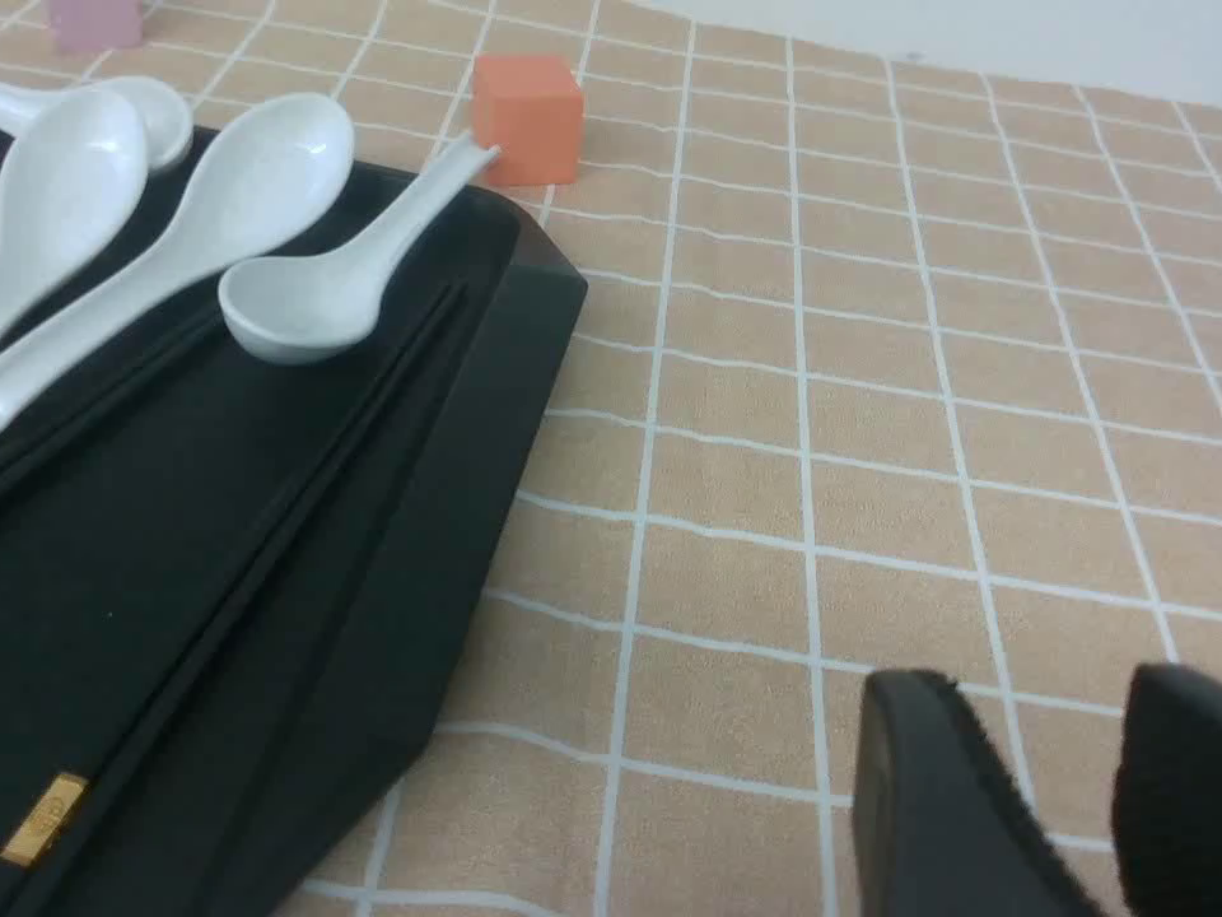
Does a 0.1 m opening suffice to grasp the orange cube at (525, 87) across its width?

Yep.

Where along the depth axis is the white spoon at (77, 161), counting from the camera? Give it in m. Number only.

0.376

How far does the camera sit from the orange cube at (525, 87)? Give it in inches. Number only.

16.4

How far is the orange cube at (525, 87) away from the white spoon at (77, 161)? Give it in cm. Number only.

15.4

